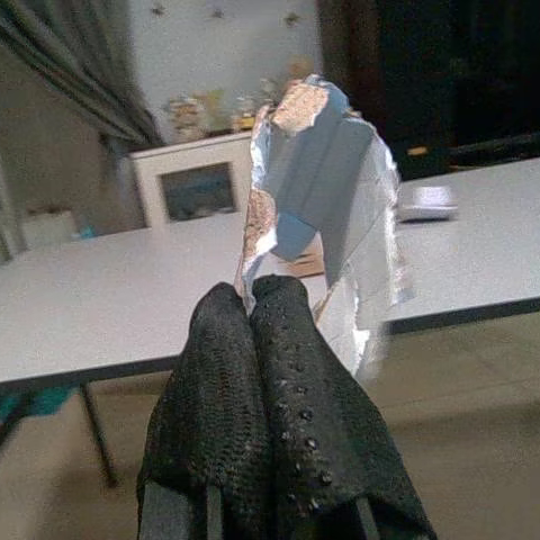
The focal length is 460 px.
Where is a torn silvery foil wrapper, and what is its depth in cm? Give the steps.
Location: (324, 174)
Edge pixels: (247, 217), (394, 233)
Span in pixels = √((394 - 247)² + (233 - 217)²) = 148 px
Real span ≈ 4.0 cm
Depth = focal length · real span / span in pixels = 460 · 4.0 / 148 = 12.4 cm
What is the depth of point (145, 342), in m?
0.520
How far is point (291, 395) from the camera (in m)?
0.062
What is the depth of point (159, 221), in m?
1.448
